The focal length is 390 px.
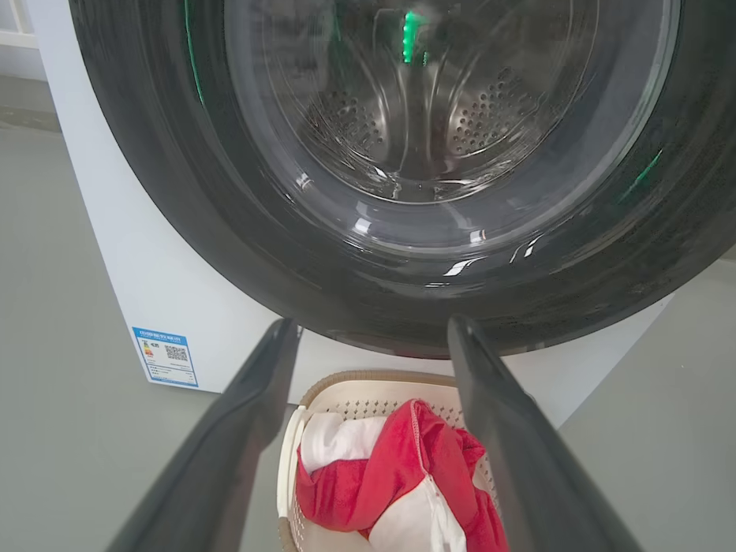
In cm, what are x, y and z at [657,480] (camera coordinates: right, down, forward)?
(49.2, 34.7, 61.2)

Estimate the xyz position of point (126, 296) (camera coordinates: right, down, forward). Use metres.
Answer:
(-0.274, 0.024, 0.436)

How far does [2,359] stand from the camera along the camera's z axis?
20.73 inches

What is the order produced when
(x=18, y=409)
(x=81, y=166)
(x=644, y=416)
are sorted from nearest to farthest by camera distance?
(x=81, y=166) < (x=18, y=409) < (x=644, y=416)

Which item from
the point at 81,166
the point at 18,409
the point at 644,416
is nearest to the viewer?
the point at 81,166

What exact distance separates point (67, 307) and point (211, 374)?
313 mm

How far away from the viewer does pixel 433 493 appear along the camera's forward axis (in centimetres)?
38.9

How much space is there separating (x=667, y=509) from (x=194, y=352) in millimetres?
761

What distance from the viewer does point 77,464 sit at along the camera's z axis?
45.2 cm

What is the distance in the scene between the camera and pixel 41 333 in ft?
1.87

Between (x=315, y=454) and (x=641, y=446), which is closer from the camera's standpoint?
(x=315, y=454)

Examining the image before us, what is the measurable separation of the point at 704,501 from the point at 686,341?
18.68 inches

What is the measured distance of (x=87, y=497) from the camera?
42.8 cm

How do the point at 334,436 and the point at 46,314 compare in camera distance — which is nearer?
the point at 334,436

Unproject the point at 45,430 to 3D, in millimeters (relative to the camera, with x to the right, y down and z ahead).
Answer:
(-411, 197, 471)

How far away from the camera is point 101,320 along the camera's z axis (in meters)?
0.61

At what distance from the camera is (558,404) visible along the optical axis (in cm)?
49.2

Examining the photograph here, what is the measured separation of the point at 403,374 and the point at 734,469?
70.7cm

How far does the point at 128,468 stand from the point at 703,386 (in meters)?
1.11

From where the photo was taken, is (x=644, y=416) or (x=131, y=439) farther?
(x=644, y=416)

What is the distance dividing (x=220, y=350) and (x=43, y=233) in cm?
53.1

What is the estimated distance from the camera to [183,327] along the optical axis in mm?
457

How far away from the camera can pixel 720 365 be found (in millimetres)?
897
